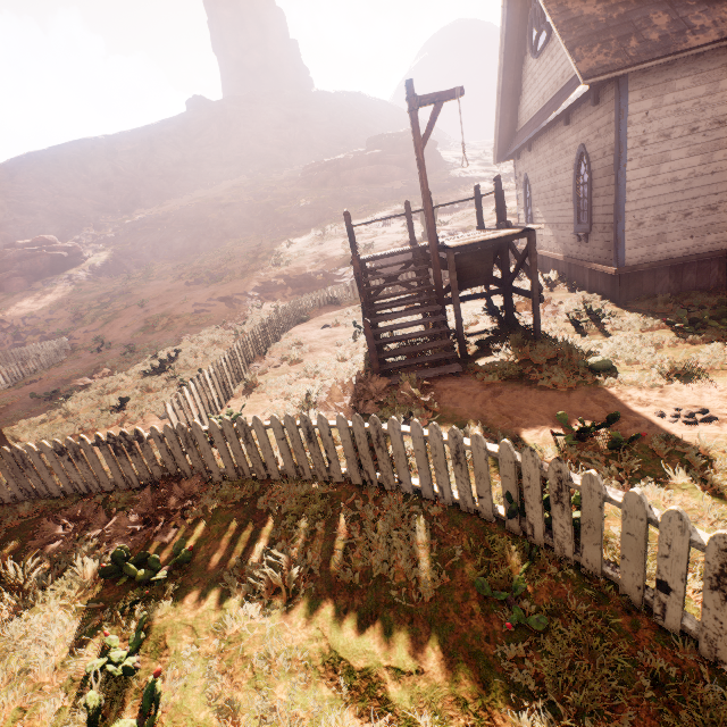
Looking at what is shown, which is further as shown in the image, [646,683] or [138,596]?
[138,596]

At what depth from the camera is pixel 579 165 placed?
33.2ft

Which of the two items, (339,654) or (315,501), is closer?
(339,654)

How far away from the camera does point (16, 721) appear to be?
284 centimetres

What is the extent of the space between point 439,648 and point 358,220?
109 feet

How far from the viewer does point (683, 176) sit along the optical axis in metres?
7.94

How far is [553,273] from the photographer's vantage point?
13883 millimetres

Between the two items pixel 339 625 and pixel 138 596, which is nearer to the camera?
pixel 339 625

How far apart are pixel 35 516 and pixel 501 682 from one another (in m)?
6.94

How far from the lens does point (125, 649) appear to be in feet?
10.1

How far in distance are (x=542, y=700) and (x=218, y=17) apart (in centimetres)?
9886

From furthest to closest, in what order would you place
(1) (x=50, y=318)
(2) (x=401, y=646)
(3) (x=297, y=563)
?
(1) (x=50, y=318), (3) (x=297, y=563), (2) (x=401, y=646)

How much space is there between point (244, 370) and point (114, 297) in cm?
2769

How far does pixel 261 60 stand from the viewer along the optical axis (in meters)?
69.2

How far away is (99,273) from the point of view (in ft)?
124

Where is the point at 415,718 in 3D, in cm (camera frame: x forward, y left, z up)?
(234, -33, -228)

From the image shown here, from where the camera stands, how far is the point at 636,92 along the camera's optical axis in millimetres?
7578

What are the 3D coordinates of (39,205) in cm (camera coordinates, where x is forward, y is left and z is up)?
(4925, 4394, 2147)

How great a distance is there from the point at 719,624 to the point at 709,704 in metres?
0.42

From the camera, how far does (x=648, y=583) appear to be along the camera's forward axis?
273 centimetres

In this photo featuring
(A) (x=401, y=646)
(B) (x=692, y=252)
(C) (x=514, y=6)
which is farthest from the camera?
(C) (x=514, y=6)

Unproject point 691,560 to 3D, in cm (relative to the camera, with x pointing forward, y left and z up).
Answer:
(285, -257, -155)

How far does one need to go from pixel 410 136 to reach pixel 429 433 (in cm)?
5109
